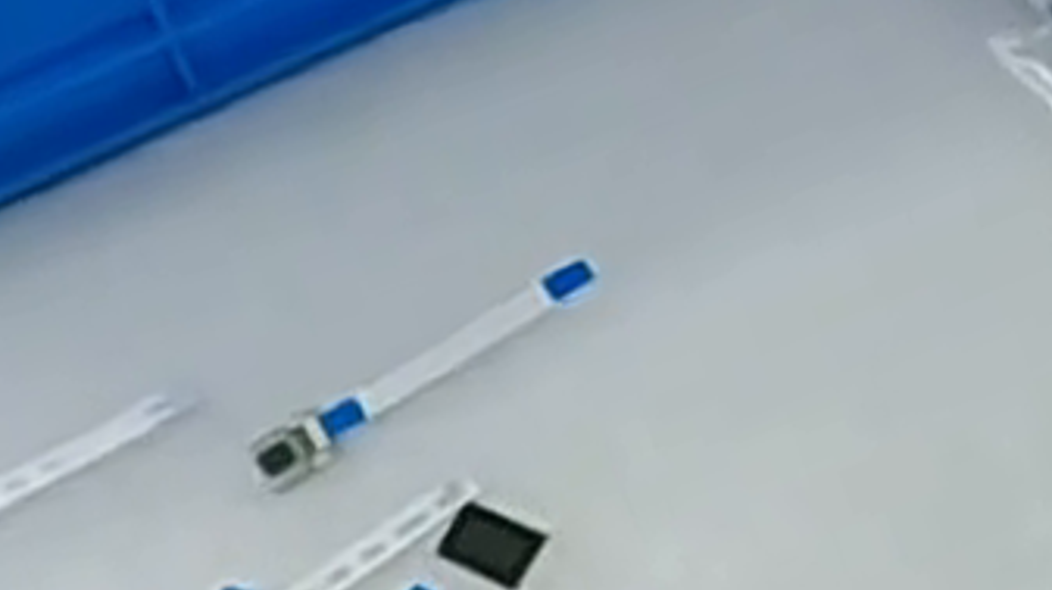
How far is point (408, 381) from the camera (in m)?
0.367
